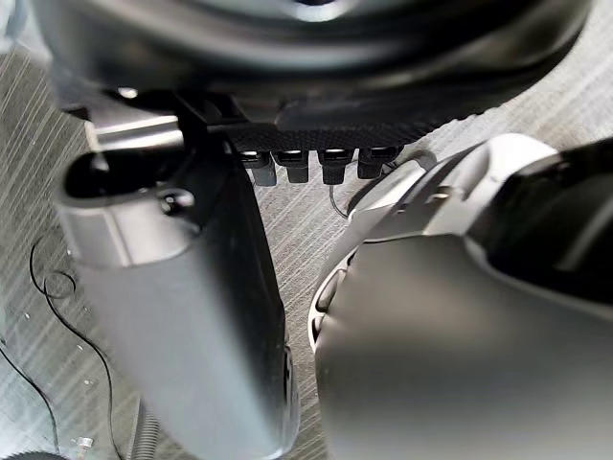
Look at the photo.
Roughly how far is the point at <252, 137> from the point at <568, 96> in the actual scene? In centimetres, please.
approximately 71.5 centimetres
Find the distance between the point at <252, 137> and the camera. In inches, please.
approximately 2.8 inches
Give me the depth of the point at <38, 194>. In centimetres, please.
approximately 76.1 centimetres
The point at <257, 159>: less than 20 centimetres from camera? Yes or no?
yes
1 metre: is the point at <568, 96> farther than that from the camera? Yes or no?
no
